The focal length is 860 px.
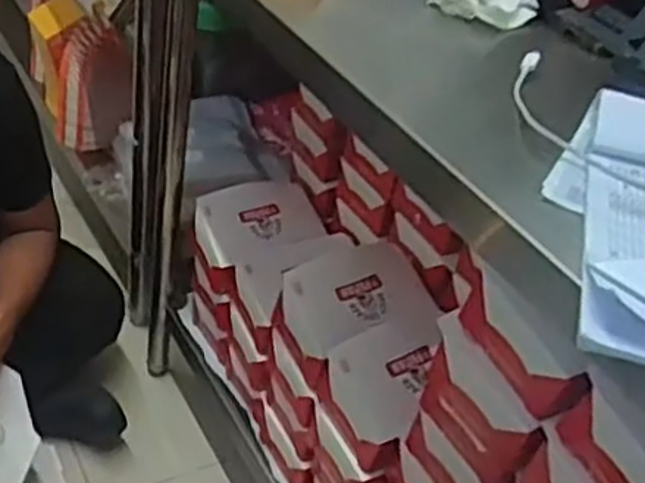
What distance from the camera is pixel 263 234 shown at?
1.204 m

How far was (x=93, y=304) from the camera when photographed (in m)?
1.343

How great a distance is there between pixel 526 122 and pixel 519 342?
171 mm

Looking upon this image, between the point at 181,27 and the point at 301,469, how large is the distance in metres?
0.584

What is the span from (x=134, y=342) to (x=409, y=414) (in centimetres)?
70.6

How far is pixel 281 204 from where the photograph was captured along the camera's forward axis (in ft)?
4.112

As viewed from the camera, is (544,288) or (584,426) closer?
(544,288)

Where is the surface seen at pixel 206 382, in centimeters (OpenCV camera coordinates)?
(-17.9, 21.5, 130.6)

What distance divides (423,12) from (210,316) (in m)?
0.605

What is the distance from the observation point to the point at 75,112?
5.224 feet

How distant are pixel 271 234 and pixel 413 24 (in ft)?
1.490

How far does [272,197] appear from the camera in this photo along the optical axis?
4.114ft

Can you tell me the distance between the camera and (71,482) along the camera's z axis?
49.42 inches

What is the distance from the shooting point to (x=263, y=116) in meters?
1.690

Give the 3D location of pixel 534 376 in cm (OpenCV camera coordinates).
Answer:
(16.2, 10.5, 70.2)

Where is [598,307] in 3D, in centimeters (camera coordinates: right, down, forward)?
(15.0, 3.6, 50.1)

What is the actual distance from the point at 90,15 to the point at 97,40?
0.065 meters

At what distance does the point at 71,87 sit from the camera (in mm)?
1578

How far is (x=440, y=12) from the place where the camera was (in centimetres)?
82.1
